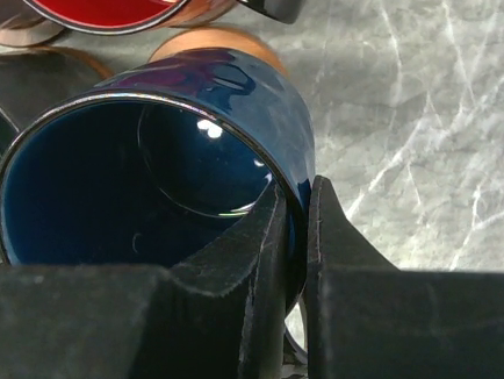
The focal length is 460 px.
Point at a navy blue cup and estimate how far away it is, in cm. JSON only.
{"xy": [144, 166], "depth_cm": 18.6}
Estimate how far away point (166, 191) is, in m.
0.191
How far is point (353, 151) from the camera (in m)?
0.274
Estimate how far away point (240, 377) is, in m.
0.064
